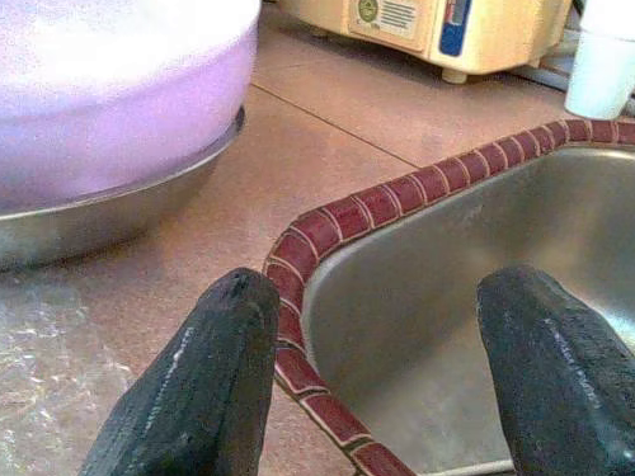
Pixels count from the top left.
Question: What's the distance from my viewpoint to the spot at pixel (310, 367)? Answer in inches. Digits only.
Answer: 6.0

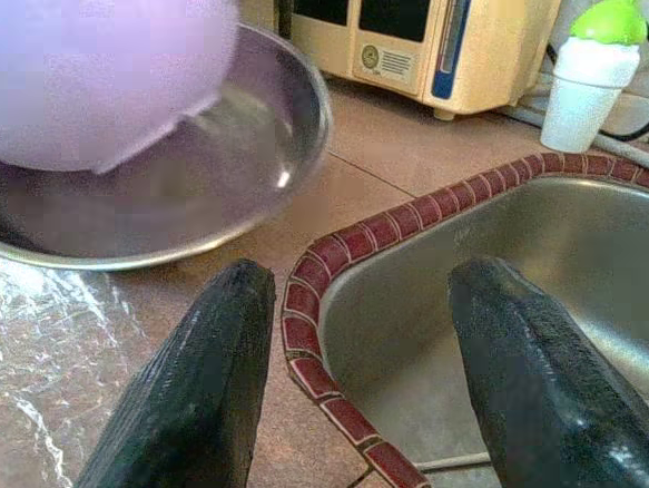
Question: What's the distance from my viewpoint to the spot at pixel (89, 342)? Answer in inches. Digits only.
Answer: 6.2

